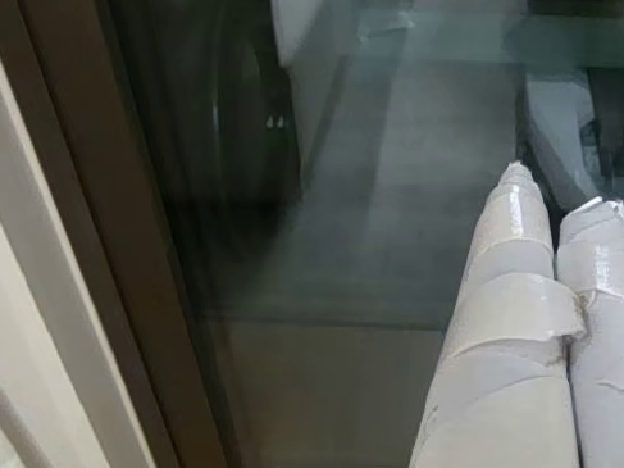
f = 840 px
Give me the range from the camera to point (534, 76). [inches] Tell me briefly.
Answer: It's about 28.7in away.
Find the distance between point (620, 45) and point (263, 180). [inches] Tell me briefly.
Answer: Straight line: 15.0in.
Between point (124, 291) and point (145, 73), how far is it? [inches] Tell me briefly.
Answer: The distance is about 11.3in.
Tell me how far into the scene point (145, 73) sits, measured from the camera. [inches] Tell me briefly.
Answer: I'd estimate 32.5in.
